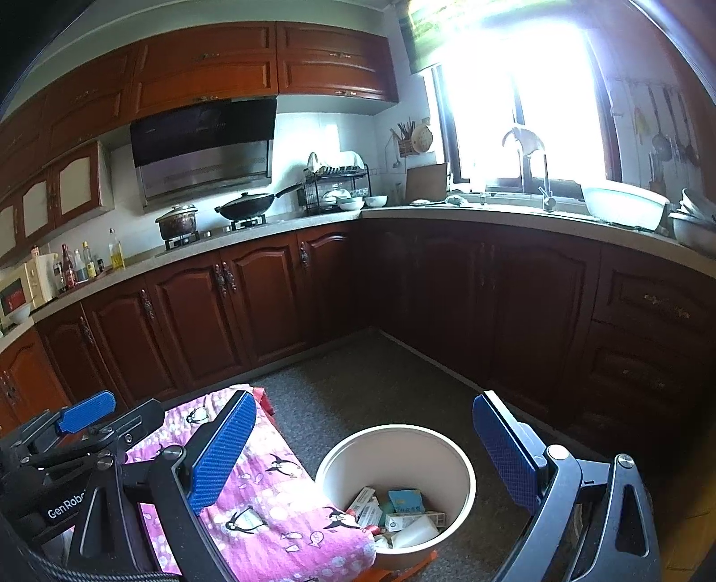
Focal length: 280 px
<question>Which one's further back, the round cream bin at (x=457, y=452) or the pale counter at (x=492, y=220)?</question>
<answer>It's the pale counter.</answer>
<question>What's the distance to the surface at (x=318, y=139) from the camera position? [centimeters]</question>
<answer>Depth: 174.7 centimeters.</answer>
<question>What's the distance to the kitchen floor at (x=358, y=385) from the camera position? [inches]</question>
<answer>Its depth is about 54.4 inches.</answer>
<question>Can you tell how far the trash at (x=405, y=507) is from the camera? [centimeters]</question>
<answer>It's about 52.4 centimeters away.</answer>
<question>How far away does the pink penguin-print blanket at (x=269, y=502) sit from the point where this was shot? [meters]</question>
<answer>Somewhere near 0.274 meters.</answer>
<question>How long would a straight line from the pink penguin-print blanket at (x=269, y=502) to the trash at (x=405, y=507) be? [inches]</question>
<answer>Around 15.3 inches.</answer>
